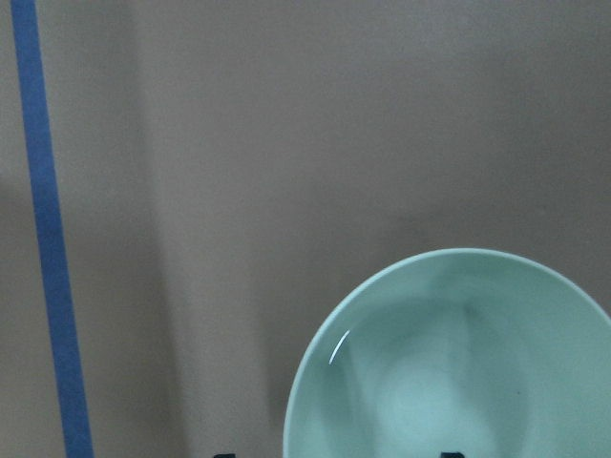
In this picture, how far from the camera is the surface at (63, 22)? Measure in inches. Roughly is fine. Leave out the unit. 7
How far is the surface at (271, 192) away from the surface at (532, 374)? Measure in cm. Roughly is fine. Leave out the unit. 13
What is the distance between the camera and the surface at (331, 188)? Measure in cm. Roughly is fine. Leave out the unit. 19
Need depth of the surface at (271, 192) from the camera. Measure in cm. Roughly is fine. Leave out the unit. 19
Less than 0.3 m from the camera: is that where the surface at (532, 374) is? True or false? True
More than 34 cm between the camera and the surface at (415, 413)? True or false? False
